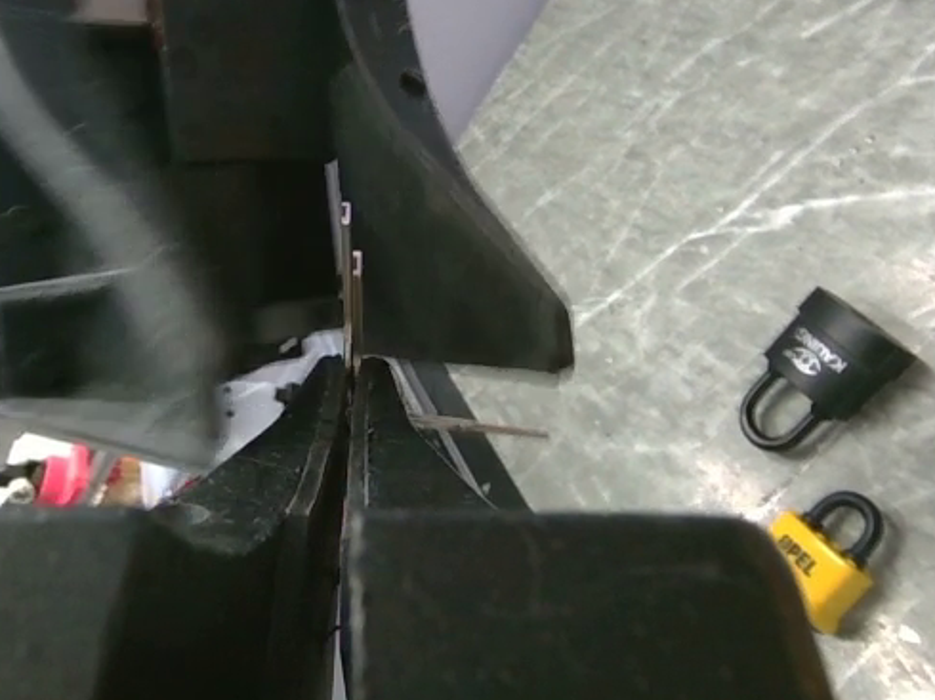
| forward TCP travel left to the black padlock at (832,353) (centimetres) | 13.3 |
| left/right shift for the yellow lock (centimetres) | right by 21.2 |
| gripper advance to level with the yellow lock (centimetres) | 3.3 |
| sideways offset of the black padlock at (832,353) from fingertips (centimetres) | right by 23.3 |
